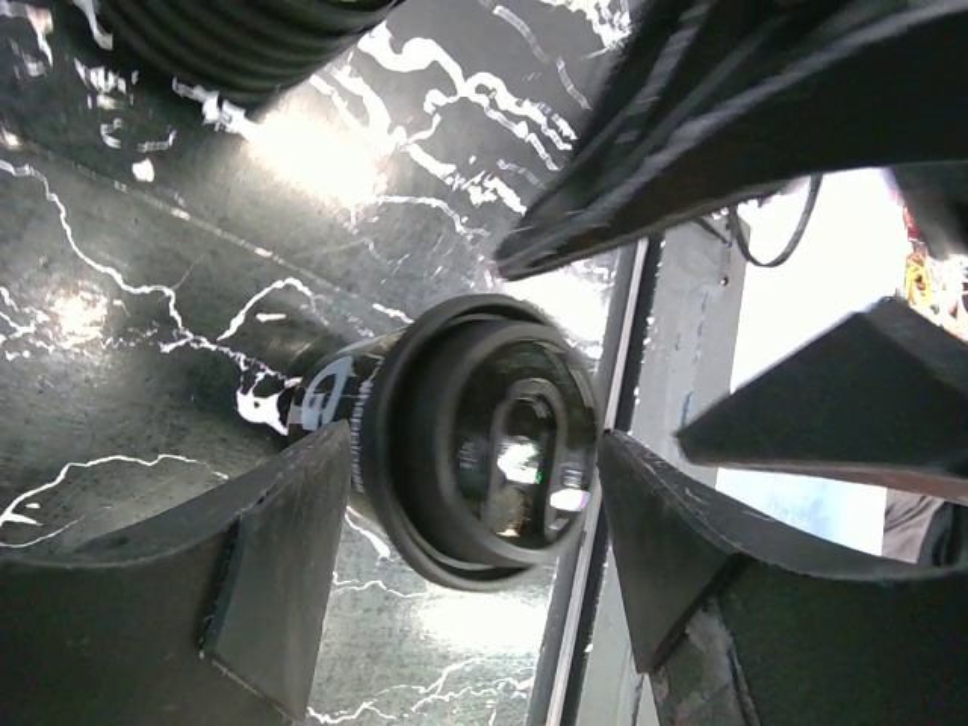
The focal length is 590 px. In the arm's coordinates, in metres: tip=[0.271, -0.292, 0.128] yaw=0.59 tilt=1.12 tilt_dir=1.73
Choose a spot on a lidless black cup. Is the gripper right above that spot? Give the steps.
Lidless black cup: pixel (469, 407)
Going straight down, the gripper lands at: (458, 443)
Error right in the picture: about 0.004 m
Error up in the picture: about 0.009 m
Picture right, in the arm's axes = (cos(yaw), sin(yaw)) = (cos(0.59), sin(0.59)) = (0.831, 0.556)
Picture up, in the arm's axes = (-sin(yaw), cos(yaw)) = (-0.556, 0.831)
Move = error right * picture right + error up * picture up = 0.004 * (0.831, 0.556) + 0.009 * (-0.556, 0.831) = (-0.002, 0.010) m
Goal = tip + move = (0.271, -0.292) + (-0.002, 0.010) = (0.269, -0.282) m
Distance to move = sqrt((-0.002)^2 + 0.010^2) = 0.010 m
Lined up (within 0.02 m)? 0.010 < 0.02, so yes
